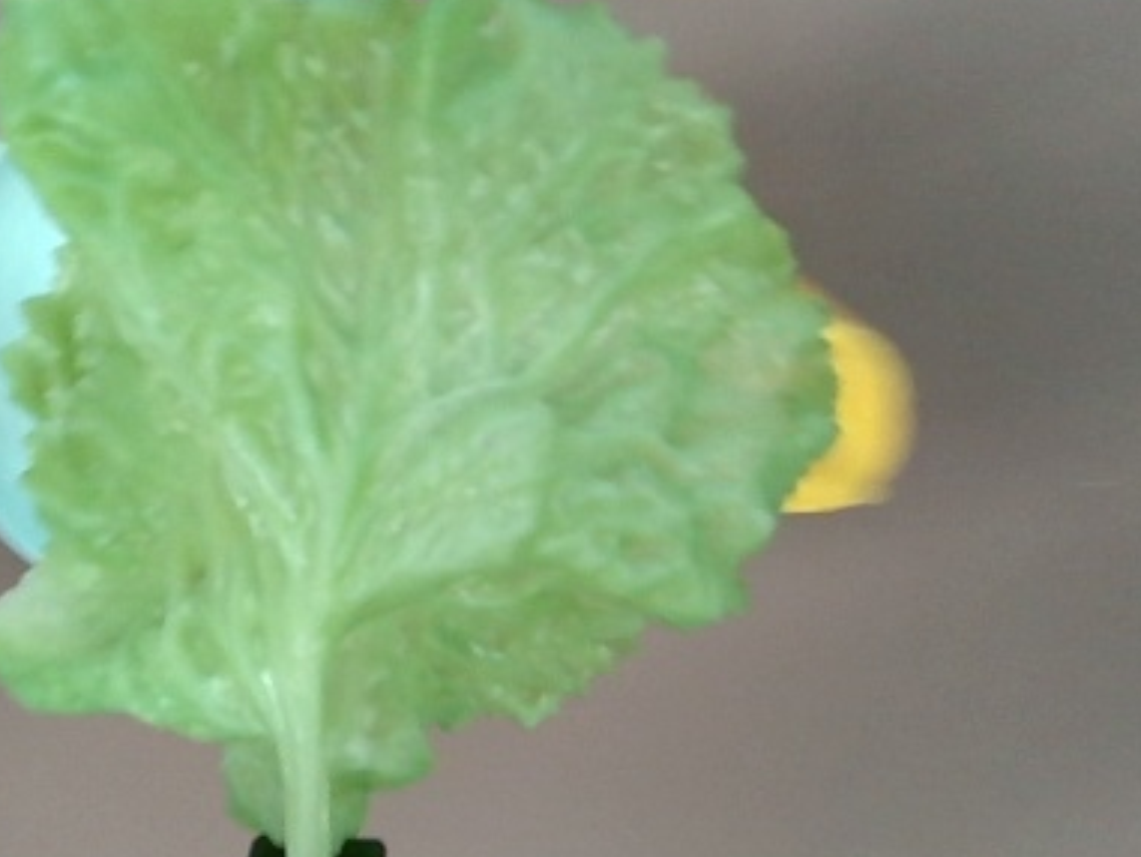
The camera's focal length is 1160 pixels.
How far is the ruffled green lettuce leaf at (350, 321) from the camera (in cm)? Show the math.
Actual span ~ 13.6 cm
Edge pixels: (25, 705), (606, 19)
Apparent span = sqrt((606 - 25)**2 + (705 - 19)**2) = 899 px
Distance from the camera = focal length * actual span / apparent span = 1160 * 13.6 / 899 = 17.5 cm
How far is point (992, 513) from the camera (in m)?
0.423
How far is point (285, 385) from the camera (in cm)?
16.1
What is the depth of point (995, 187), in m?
0.378
